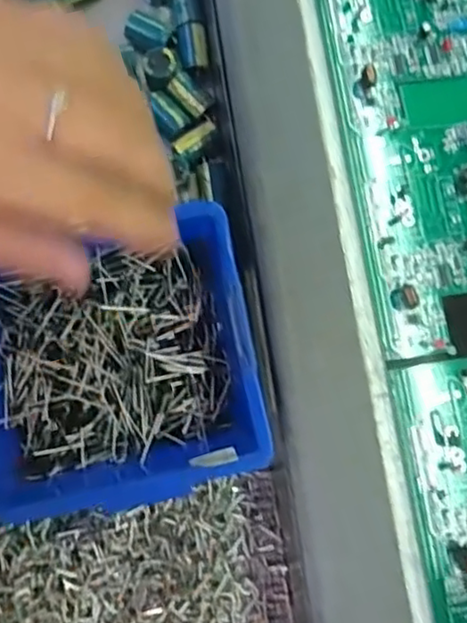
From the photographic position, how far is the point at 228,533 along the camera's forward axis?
33.2cm

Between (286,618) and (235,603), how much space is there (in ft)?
0.10

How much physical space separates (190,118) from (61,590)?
247 mm

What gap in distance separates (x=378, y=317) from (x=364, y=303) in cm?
1.0

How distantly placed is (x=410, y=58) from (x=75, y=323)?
217 millimetres

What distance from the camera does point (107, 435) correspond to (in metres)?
0.31

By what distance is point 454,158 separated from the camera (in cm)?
31.2

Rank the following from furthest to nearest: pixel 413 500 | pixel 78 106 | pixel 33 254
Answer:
pixel 413 500 > pixel 33 254 > pixel 78 106

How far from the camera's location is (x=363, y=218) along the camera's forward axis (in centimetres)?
30.2

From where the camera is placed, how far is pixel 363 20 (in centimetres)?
31.2

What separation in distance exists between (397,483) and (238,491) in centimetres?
8.4

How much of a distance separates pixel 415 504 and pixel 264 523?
8.1cm

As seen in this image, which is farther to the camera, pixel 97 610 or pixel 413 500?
pixel 97 610

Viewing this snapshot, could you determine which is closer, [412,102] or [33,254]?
[33,254]

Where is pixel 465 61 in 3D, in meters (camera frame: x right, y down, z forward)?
(0.121, -0.131, 0.316)

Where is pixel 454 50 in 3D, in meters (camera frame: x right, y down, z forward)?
(0.116, -0.137, 0.315)

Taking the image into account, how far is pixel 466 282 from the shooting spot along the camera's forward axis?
307 millimetres

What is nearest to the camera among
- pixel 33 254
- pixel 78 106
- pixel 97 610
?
pixel 78 106

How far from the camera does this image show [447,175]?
0.31 m

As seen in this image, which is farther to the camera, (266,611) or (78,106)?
(266,611)

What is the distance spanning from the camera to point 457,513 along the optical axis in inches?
11.70

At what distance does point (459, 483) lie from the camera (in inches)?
11.76

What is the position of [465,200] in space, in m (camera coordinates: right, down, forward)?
(0.115, -0.055, 0.309)
